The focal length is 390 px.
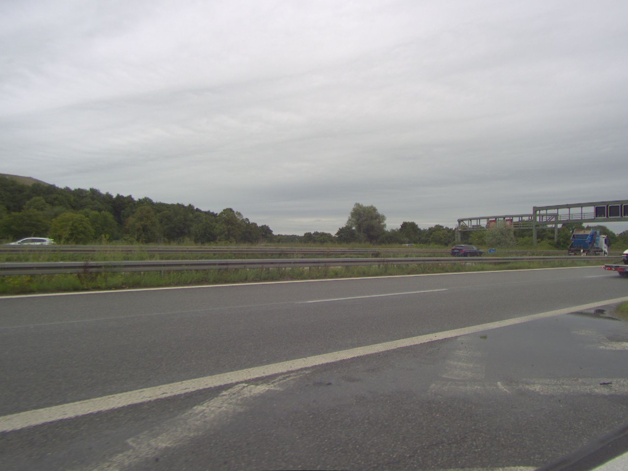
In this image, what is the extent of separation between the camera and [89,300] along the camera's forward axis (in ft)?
27.1

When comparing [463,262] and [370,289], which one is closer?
[370,289]

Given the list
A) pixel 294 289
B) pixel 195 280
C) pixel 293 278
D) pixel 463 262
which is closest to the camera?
pixel 294 289

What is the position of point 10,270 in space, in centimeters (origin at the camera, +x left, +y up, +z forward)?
(794, -87, 1000)

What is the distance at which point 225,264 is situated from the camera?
1340 centimetres

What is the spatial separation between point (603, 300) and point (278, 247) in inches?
948

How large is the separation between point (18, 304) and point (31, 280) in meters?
2.66

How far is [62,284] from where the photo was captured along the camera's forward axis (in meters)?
10.3

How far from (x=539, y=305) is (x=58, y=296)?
11.3 meters

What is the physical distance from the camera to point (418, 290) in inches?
460

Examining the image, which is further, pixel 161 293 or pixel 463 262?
pixel 463 262

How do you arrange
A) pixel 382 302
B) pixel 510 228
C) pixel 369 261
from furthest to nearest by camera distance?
1. pixel 510 228
2. pixel 369 261
3. pixel 382 302

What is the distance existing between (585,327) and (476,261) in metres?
17.8

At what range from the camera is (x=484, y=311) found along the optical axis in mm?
8531

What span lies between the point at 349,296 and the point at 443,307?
2.34 metres

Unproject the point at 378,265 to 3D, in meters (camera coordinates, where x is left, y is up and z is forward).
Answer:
(-3.02, -1.35, 18.21)

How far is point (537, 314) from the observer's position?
839cm

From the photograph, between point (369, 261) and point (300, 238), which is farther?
point (300, 238)

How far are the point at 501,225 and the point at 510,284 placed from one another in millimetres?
50554

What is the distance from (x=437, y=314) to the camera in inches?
311

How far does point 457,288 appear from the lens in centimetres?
1241

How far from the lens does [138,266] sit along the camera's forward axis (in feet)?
38.6

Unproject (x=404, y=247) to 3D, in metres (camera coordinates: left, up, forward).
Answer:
(-10.07, -1.24, 43.39)
